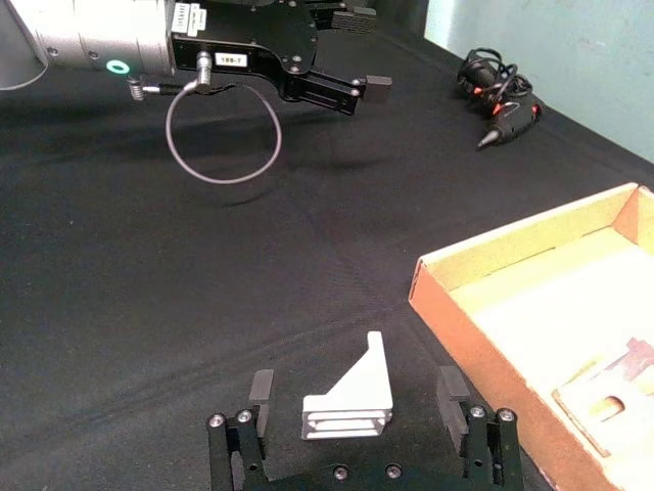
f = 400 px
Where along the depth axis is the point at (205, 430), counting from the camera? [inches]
~7.8 in.
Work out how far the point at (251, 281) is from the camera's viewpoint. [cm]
~26.8 cm.
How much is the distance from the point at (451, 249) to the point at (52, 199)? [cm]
~30.4 cm.
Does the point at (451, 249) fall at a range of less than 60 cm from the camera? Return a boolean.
True
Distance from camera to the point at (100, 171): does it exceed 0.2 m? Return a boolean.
True
